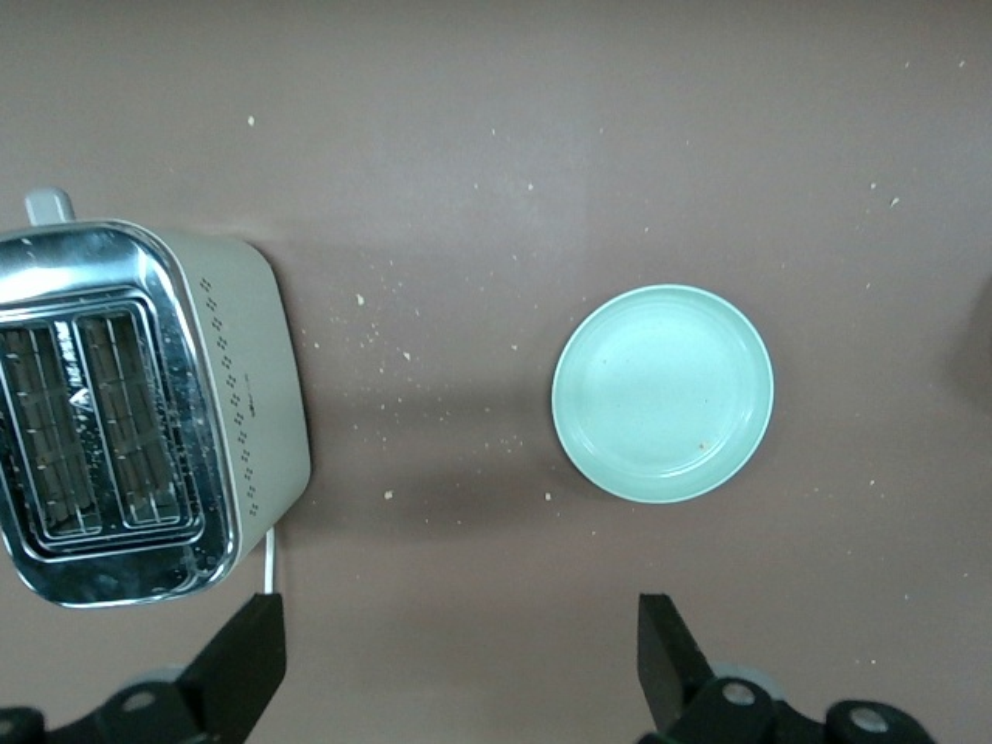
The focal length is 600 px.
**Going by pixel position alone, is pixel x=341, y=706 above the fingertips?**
No

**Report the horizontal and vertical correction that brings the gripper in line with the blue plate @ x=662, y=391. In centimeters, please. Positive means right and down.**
+16, -2

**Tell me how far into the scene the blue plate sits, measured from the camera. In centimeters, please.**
55

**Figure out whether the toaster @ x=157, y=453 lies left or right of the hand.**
left

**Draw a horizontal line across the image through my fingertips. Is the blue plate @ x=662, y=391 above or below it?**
Above

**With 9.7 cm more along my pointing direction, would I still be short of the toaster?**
Yes

